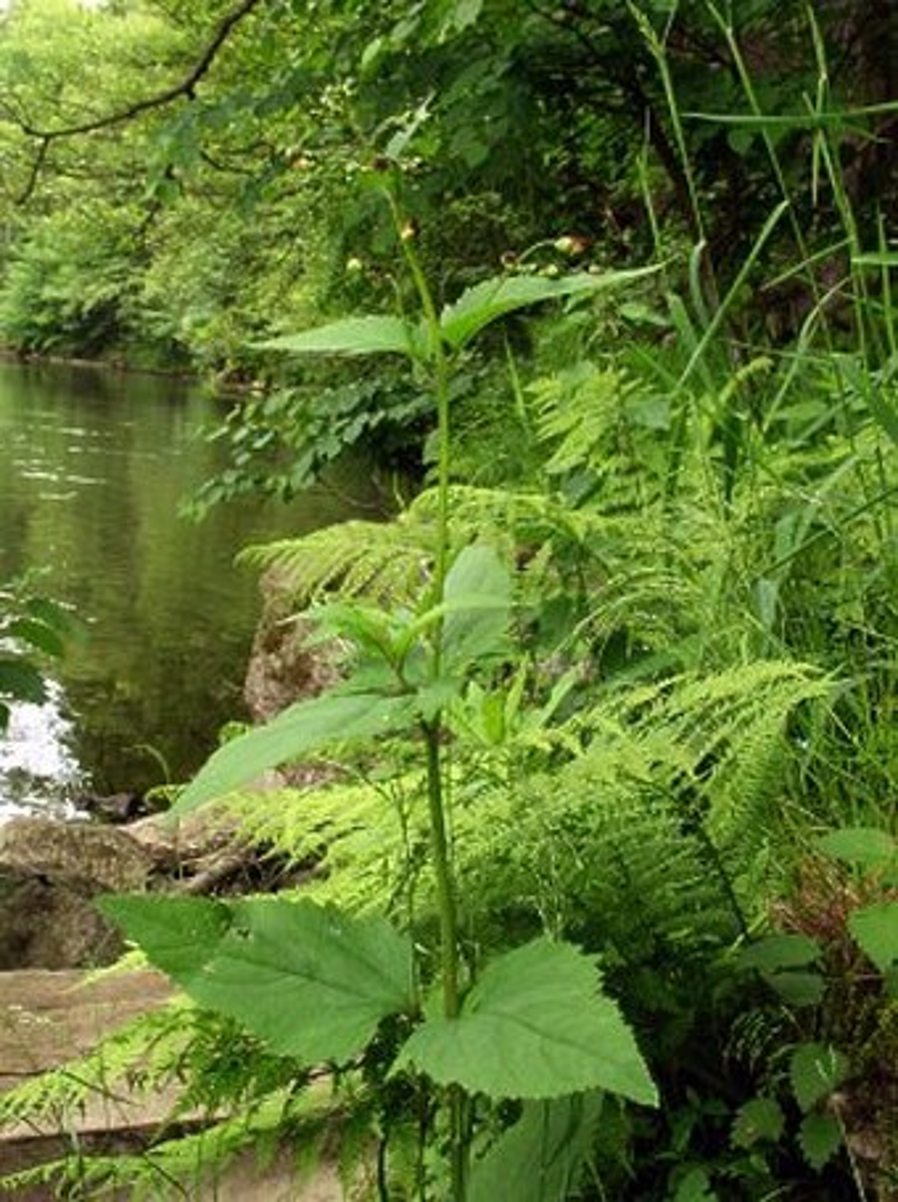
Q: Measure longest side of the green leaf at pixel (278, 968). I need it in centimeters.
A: 12.6
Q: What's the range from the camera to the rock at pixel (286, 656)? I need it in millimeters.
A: 2420
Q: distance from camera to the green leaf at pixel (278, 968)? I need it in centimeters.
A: 77.9
